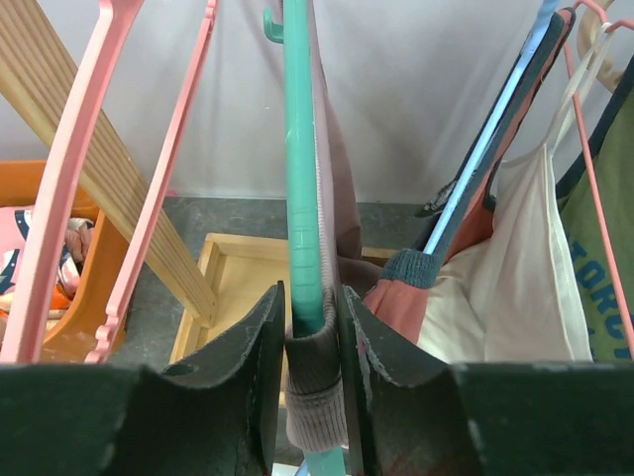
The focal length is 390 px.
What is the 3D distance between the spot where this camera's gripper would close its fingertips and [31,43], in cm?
20.3

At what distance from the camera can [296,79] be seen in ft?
0.48

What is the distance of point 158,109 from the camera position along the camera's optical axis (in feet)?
1.83

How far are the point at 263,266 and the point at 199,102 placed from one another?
265mm

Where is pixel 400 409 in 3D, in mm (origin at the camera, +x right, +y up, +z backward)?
(11, -22, -49)

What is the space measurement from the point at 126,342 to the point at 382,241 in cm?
43.7

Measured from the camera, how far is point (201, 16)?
436 mm

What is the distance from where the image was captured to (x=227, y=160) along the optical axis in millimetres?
644

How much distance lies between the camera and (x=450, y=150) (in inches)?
23.38

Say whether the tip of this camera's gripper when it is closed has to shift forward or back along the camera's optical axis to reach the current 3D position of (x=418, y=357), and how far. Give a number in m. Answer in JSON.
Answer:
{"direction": "back", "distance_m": 0.069}

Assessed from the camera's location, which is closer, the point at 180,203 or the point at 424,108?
the point at 424,108

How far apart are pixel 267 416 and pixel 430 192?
0.64 meters

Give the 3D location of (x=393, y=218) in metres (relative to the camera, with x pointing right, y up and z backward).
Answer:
(0.139, 0.036, -0.687)

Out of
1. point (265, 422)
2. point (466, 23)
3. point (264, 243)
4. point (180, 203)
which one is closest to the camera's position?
point (265, 422)

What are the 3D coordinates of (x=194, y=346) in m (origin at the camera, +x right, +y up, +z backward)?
(-0.174, -0.155, -0.558)

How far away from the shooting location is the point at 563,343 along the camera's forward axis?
29.9cm

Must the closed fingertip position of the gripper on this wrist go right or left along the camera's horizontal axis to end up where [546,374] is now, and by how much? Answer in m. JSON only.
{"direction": "right", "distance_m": 0.023}

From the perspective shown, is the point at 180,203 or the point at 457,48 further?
the point at 180,203

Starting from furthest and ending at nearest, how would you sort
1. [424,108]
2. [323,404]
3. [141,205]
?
[424,108] > [141,205] > [323,404]

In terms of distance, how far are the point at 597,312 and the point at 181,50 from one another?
53.2 cm

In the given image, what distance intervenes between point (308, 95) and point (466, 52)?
394 mm

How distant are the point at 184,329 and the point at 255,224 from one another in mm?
224

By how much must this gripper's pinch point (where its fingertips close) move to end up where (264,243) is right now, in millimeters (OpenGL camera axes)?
(-79, 14, -461)

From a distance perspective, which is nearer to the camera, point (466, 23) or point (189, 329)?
point (466, 23)

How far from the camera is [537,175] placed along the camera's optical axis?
1.173 feet

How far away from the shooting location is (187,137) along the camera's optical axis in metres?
0.60

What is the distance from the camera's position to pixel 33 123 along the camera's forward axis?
0.734ft
